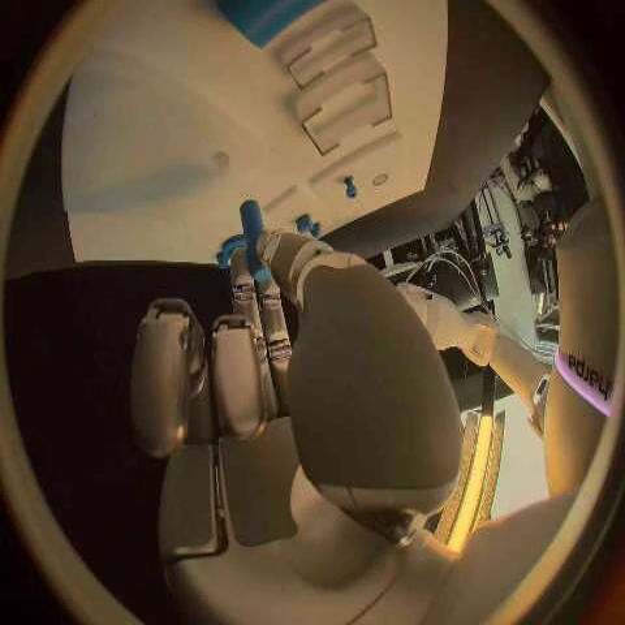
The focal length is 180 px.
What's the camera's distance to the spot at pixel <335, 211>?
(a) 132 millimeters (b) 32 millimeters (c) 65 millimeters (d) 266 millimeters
(d) 266 millimeters

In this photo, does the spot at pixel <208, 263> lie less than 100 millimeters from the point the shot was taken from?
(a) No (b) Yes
(a) No

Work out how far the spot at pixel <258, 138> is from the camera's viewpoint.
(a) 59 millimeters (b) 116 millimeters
(b) 116 millimeters

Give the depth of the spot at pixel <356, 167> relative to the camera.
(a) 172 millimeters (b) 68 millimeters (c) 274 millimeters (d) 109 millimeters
(a) 172 millimeters

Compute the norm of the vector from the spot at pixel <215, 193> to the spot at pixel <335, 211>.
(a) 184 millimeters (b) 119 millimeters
(a) 184 millimeters

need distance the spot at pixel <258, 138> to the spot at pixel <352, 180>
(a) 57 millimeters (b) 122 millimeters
(b) 122 millimeters

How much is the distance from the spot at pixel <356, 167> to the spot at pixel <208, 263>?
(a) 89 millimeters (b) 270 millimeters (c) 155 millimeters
(b) 270 millimeters

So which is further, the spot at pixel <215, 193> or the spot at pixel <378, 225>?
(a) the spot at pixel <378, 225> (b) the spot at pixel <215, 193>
(a) the spot at pixel <378, 225>

